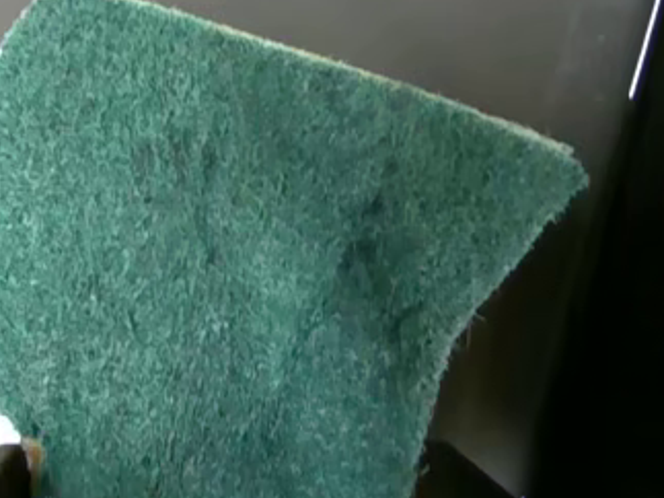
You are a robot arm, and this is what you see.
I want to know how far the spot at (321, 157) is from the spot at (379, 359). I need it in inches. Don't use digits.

One inch

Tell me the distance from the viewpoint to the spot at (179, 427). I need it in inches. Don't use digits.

Three inches

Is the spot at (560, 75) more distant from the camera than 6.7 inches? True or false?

False

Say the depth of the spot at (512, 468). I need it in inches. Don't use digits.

Five inches

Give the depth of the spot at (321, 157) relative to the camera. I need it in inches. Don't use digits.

Three inches

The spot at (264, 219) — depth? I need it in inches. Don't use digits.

Three inches

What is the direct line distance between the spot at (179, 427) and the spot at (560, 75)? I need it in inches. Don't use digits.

Three inches

